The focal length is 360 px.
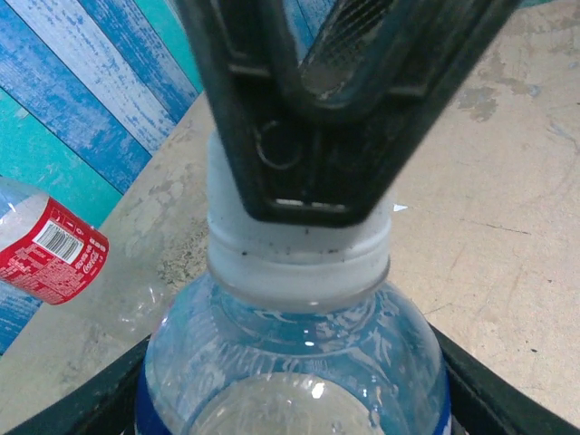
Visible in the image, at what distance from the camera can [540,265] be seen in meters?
0.258

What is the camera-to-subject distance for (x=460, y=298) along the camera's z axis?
0.267 metres

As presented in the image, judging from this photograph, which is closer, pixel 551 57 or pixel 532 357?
pixel 532 357

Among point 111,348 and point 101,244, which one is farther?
point 111,348

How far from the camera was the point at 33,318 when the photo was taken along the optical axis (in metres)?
0.485

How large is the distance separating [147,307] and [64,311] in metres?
0.150

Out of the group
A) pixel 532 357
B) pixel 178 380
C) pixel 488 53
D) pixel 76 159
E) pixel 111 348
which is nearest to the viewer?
pixel 178 380

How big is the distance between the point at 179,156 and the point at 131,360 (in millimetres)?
575

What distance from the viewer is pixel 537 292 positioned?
248 mm

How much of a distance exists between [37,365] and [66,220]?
10.04 inches

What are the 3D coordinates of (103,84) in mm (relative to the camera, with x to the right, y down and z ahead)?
(-316, -224, 590)

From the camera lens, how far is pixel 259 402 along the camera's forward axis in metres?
0.058

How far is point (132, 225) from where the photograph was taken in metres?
0.530

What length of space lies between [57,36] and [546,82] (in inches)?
25.91

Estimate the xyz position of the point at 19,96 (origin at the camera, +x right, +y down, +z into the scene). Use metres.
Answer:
(-0.382, -0.171, 0.491)

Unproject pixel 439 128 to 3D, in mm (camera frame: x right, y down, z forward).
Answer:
(164, -100, 391)

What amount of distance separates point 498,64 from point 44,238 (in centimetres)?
49.8

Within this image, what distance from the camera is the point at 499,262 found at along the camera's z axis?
0.892 feet

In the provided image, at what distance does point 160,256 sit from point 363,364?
1.413 ft

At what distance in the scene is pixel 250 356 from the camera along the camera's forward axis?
0.062 meters

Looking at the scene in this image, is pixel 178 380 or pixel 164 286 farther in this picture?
pixel 164 286

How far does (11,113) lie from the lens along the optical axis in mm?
484

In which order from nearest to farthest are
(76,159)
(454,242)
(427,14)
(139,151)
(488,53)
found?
(427,14) → (454,242) → (488,53) → (76,159) → (139,151)
